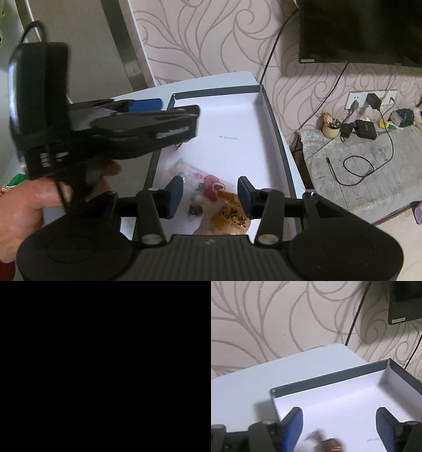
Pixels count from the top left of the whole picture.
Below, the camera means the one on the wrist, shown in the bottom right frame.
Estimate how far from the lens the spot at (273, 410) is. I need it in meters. 0.310 m
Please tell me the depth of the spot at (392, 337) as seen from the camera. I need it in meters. 0.681 m
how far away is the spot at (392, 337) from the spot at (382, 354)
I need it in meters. 0.060 m
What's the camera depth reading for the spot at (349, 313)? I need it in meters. 0.579 m
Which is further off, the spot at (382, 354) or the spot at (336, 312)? The spot at (382, 354)
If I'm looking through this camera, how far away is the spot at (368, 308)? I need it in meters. 0.594 m
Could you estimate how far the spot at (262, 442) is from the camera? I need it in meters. 0.088 m
